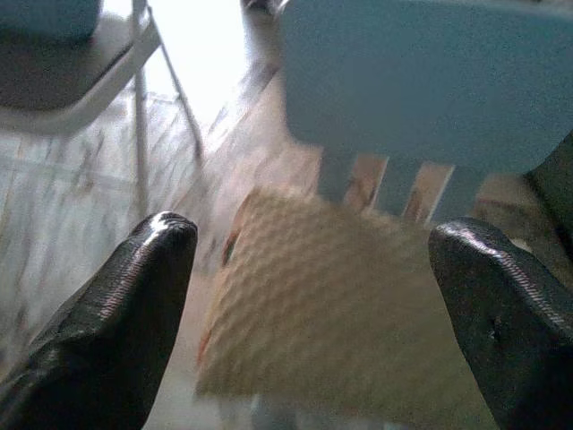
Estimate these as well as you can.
estimated depth of the pillow at x=312, y=313: 40 cm
estimated 3D distance, pixel x=447, y=161 to the pillow at x=312, y=313: 26 cm
camera depth of pixel x=379, y=328: 39 cm
pixel x=200, y=174 camera range: 103 cm
pixel x=491, y=335 camera distance: 7 cm
